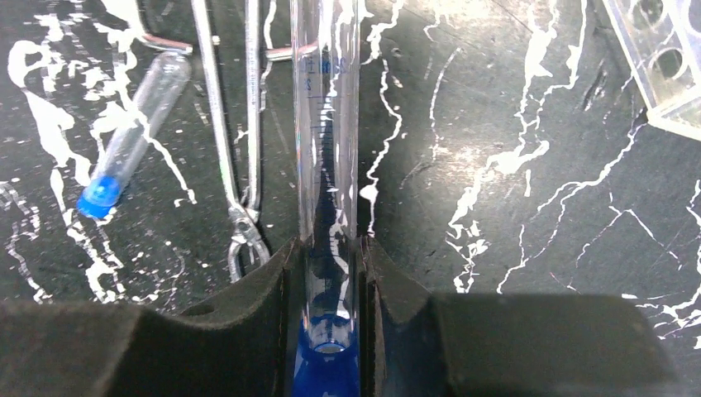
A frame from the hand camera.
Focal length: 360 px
camera-to-spot at (274, 336) distance (centimeters): 8.0
farther of the spot at (154, 223) and the spot at (280, 65): spot at (154, 223)
the spot at (429, 222) to the spot at (274, 336) dist (centimeters): 9.1
closest to lens, the spot at (514, 87) or the spot at (78, 245): spot at (514, 87)
the spot at (154, 223) / the spot at (280, 65) distance (centimeters): 9.7
camera range to the spot at (614, 208) (centimeters): 14.2
the spot at (614, 208) / the spot at (78, 245) distance (centimeters): 24.7
measured depth of the spot at (429, 222) (centimeters): 15.3
